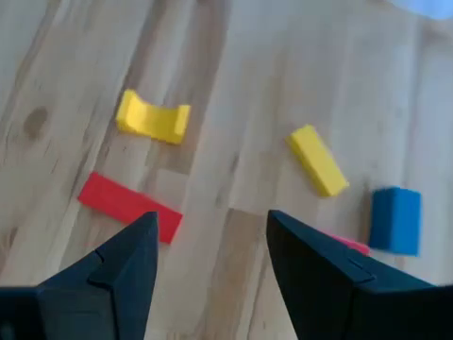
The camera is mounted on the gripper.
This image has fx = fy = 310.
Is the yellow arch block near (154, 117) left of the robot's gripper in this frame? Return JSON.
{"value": true}
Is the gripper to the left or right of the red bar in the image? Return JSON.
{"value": "right"}
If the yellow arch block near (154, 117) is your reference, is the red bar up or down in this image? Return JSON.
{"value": "down"}
